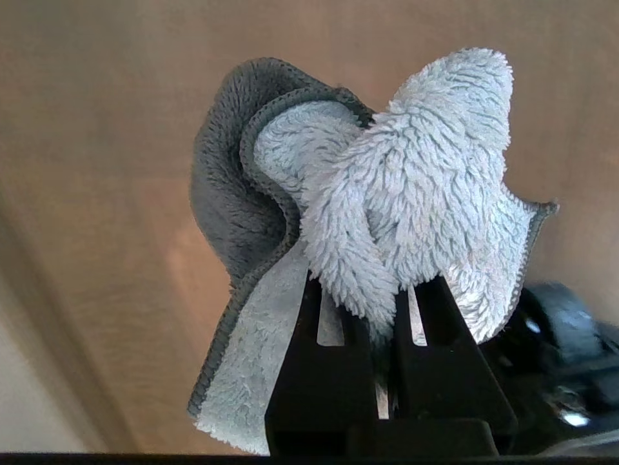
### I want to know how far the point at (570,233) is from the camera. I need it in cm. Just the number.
54.0

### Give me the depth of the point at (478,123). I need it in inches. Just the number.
3.8

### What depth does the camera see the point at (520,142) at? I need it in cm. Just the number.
46.7

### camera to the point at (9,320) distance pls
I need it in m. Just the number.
0.440

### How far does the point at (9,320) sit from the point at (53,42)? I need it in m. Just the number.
0.273

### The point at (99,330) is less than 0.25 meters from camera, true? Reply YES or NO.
NO

